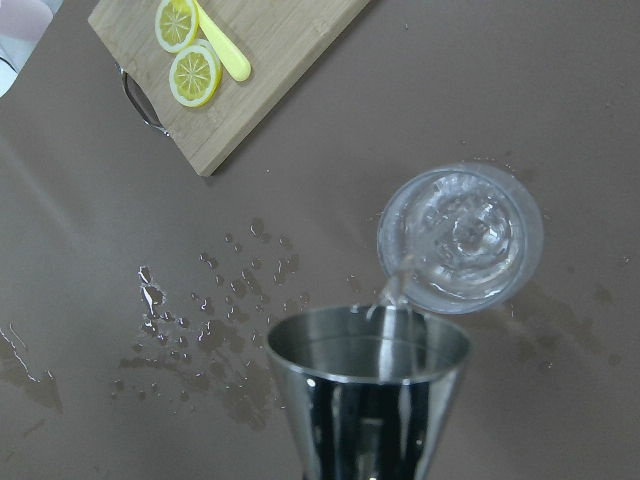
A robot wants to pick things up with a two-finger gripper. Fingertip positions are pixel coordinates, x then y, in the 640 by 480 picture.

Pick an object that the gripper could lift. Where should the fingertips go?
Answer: [[425, 162], [498, 322]]

